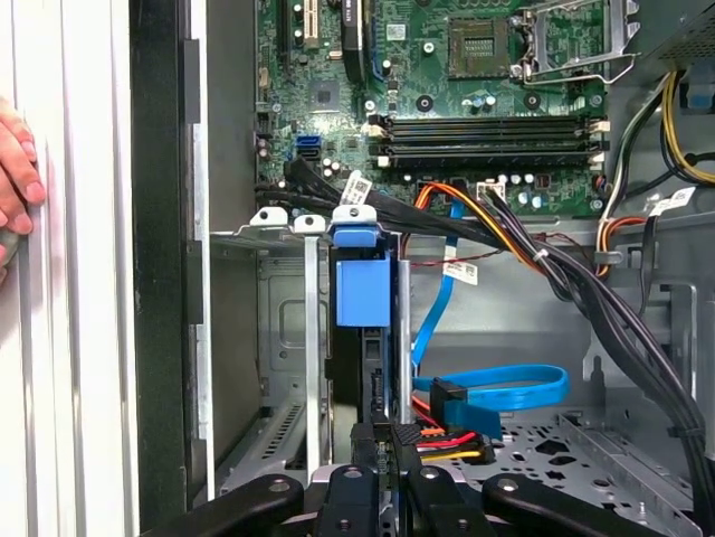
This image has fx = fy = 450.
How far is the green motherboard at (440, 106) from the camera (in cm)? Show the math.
True size ≈ 24.3 cm
Endpoints: (257, 103), (604, 109)
Size in the image = √((604 − 257)² + (109 − 103)²) = 347 px
Depth = focal length × true size / size in the image = 450 × 24.3 / 347 = 31.5 cm
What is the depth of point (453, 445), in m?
0.176
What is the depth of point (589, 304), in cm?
23.2
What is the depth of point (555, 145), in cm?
29.9
